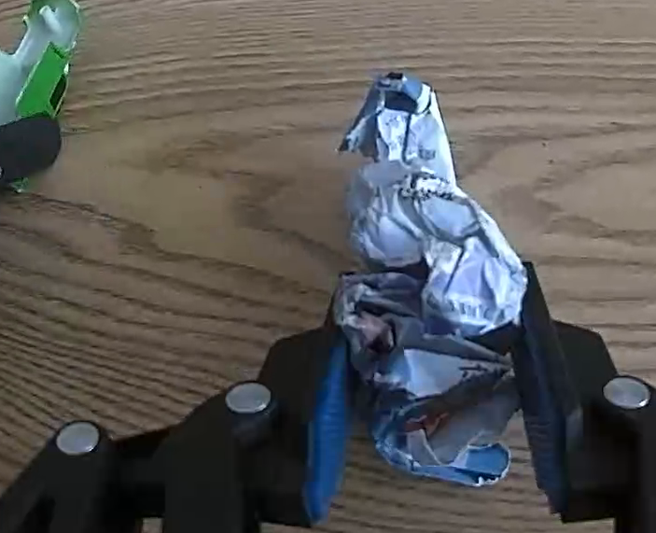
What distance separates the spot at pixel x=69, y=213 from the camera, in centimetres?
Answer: 17.9 centimetres
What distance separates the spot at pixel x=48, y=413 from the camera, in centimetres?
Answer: 14.6 centimetres
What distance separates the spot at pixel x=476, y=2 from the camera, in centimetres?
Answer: 18.3 centimetres
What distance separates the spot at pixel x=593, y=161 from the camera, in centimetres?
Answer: 14.3 centimetres
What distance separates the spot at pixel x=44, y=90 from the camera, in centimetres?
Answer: 18.7 centimetres
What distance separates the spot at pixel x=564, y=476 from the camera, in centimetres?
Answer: 6.8 centimetres
